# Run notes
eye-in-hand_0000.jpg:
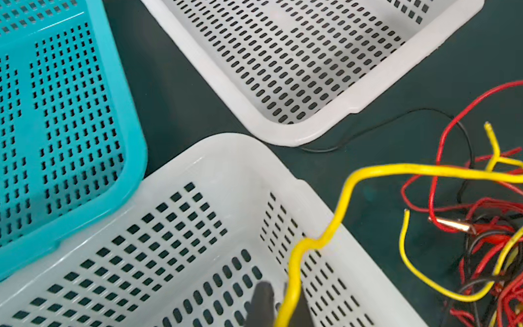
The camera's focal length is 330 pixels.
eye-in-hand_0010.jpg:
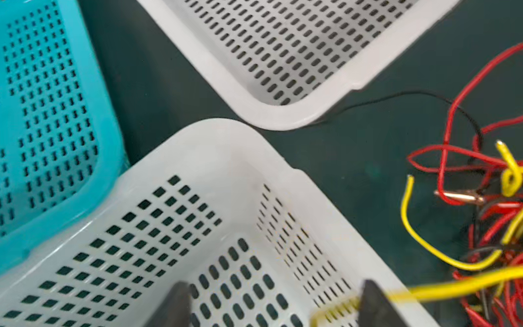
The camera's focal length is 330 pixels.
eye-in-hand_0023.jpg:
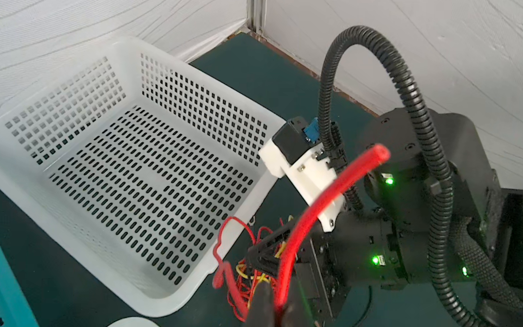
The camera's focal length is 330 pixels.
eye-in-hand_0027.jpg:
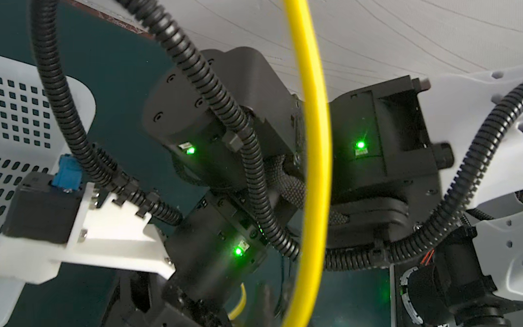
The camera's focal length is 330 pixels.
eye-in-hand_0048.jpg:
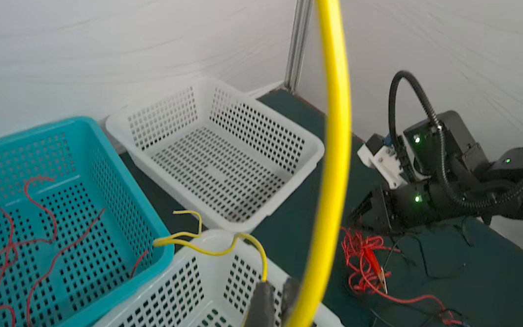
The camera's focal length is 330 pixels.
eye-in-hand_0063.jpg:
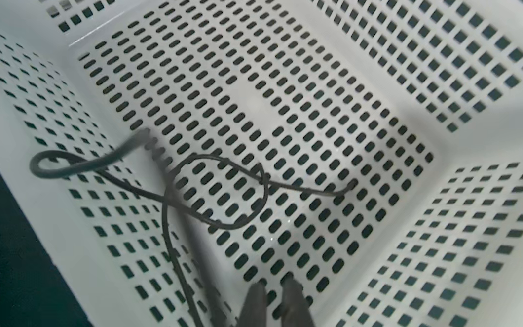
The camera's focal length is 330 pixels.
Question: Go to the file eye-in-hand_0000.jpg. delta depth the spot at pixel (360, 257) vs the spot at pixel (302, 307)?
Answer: ~9.3 cm

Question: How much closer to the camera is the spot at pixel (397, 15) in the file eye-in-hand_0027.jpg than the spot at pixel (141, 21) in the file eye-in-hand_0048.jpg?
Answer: 12.1 cm

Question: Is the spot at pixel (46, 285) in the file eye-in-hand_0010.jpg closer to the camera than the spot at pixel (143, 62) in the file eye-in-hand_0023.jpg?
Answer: yes

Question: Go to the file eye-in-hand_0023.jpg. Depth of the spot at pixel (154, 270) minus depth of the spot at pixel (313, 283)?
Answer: ~18.4 cm

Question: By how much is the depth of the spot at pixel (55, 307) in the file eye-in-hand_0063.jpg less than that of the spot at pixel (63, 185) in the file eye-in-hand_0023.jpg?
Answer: 27.2 cm

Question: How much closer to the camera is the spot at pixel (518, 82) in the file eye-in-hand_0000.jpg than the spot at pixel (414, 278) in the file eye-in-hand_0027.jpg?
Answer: 11.2 cm

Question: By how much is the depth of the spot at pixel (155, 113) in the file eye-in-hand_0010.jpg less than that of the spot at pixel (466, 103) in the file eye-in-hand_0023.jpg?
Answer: 20.8 cm

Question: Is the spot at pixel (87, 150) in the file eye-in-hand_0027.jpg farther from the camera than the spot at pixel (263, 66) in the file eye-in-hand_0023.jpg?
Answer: no

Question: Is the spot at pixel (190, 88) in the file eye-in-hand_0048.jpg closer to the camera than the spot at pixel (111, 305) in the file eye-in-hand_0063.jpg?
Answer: no

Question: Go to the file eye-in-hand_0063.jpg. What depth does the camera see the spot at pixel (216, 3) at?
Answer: ~29.0 cm

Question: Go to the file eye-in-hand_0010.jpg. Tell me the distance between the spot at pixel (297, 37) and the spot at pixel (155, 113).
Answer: ~15.6 cm

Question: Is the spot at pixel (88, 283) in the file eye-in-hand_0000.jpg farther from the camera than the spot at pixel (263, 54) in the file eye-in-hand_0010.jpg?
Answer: no

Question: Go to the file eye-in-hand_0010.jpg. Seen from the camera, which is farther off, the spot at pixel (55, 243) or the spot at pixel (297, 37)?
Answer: the spot at pixel (297, 37)

